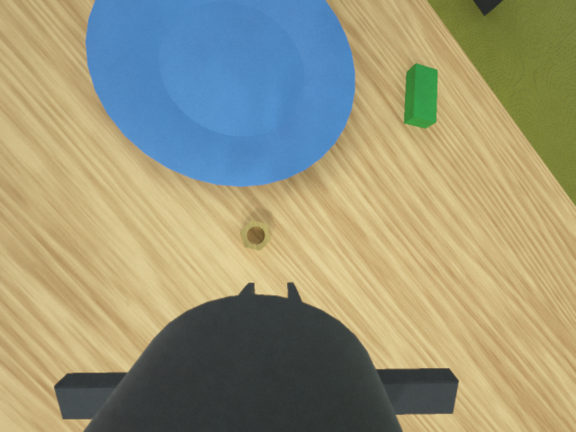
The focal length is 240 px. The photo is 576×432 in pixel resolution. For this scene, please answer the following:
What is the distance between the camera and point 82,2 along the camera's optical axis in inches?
8.54

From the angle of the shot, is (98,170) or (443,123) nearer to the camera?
(98,170)

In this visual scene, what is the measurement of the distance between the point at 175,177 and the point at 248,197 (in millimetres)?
70

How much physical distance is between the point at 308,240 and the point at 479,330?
9.28 inches

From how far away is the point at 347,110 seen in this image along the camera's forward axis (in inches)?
9.81

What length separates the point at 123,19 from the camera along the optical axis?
0.695ft

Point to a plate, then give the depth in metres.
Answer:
(223, 83), 0.235 metres

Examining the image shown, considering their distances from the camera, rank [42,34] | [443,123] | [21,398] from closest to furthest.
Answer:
[21,398] → [42,34] → [443,123]

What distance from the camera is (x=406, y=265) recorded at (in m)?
0.27

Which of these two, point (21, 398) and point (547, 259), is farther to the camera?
point (547, 259)

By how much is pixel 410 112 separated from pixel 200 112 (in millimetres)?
232

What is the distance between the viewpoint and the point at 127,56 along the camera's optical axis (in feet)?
0.69

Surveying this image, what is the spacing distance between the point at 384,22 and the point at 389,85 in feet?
0.27

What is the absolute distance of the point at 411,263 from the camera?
0.878ft

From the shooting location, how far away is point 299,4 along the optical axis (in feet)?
0.83

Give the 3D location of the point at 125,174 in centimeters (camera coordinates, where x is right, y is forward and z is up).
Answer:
(-14.6, 21.2, 3.7)

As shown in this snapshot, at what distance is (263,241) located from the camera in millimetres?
220

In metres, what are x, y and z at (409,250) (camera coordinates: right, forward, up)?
(0.139, 0.269, -0.039)

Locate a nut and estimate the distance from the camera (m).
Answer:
(265,235), 0.221 m

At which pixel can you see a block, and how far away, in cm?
(420, 96), 27.2 cm
